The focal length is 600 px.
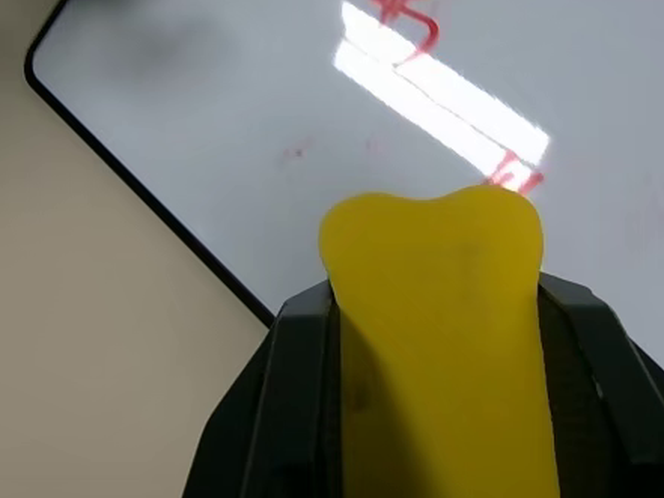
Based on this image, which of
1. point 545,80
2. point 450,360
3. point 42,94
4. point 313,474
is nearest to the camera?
point 313,474

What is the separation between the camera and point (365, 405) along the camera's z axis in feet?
0.278

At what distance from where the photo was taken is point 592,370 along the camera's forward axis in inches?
2.70

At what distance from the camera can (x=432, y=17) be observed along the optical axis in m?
0.179

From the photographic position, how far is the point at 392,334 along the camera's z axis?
8.8cm

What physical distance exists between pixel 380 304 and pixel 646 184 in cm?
9.8

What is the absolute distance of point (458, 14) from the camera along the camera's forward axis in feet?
0.578

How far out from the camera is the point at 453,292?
90 mm

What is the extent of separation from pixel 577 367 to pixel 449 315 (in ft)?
0.069

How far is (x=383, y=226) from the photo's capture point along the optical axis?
0.316 feet

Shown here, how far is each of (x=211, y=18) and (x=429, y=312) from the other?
0.163m

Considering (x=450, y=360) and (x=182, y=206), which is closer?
(x=450, y=360)

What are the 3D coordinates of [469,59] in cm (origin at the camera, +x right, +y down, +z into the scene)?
(4.1, -5.6, 17.4)

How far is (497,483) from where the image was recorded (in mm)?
79

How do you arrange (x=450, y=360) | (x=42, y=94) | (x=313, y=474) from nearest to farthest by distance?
(x=313, y=474) < (x=450, y=360) < (x=42, y=94)

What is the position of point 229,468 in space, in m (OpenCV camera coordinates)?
(-0.011, 0.023, 0.063)

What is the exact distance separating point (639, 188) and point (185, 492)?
13.6 centimetres

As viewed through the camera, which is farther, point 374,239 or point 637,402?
point 374,239

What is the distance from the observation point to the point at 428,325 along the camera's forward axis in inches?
3.48

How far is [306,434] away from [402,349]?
0.091ft

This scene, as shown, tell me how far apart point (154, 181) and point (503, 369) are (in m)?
0.163

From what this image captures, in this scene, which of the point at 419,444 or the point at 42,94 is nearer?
the point at 419,444

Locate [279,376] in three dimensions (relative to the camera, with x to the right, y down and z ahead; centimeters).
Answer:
(-0.6, 1.5, 7.2)
